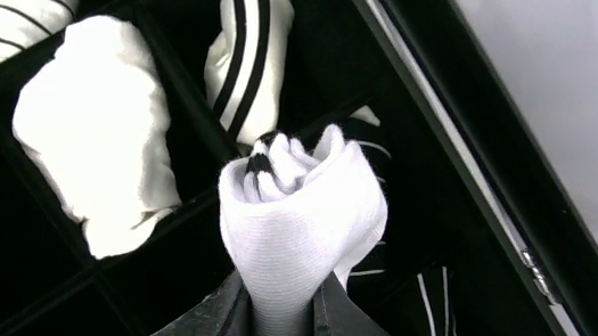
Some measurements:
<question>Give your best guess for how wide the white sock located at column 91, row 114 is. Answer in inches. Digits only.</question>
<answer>2.4</answer>
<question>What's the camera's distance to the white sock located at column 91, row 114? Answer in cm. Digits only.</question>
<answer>18.7</answer>
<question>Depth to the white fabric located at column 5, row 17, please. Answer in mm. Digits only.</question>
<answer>181</answer>
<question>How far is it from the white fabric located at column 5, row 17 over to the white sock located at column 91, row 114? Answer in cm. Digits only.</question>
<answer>5.1</answer>
